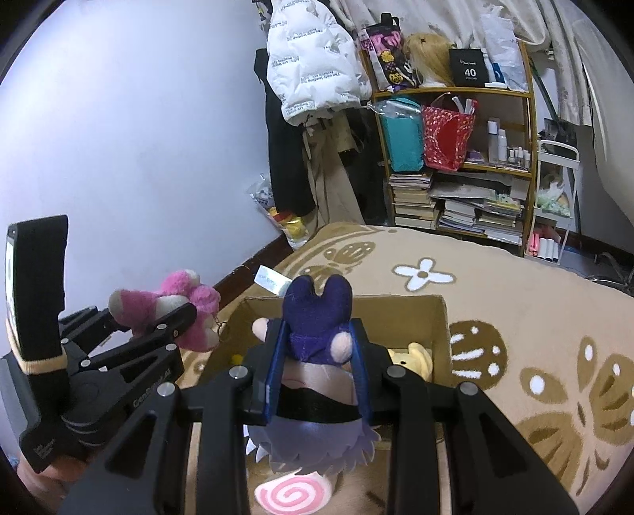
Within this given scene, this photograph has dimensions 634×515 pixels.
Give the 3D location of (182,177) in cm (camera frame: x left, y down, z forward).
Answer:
(61.5, -39.2, 94.6)

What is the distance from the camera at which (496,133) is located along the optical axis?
693 millimetres

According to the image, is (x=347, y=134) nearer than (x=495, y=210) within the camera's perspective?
No

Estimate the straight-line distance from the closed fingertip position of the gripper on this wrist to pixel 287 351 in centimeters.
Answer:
2.7

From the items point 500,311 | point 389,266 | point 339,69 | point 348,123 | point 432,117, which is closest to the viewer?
point 500,311

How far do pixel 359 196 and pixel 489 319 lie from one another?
99.7cm

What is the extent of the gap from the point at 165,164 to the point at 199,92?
38.5 cm

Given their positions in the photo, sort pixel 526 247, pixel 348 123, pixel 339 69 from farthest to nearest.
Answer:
pixel 348 123 → pixel 526 247 → pixel 339 69

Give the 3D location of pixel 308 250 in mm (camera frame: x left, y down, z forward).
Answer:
(22, -33, 611)

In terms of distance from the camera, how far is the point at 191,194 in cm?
100.2

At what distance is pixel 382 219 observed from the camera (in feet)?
4.224

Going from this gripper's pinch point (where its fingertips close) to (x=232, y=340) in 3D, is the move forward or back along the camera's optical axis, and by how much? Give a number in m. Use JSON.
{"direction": "forward", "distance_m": 0.151}

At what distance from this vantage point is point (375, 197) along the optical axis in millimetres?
1227

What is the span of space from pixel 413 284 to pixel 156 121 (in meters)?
1.151

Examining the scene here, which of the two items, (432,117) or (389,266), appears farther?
(432,117)

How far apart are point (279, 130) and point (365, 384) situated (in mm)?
1099

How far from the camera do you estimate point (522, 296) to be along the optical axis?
11.81 inches

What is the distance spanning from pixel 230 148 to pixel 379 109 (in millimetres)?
724

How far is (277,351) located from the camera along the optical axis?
3.60 inches

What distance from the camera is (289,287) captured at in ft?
0.440

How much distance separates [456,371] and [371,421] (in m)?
0.265

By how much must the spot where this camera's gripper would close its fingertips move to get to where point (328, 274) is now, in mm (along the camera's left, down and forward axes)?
(-21, -14, 372)

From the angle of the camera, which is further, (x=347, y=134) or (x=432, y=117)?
(x=347, y=134)

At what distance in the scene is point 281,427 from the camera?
0.281 feet

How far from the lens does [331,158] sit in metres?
1.051

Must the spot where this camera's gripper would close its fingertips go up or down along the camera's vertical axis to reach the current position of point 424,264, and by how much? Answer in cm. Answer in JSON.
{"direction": "up", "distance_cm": 3.4}

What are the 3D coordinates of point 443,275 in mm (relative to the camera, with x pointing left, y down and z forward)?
(-225, 22, 393)
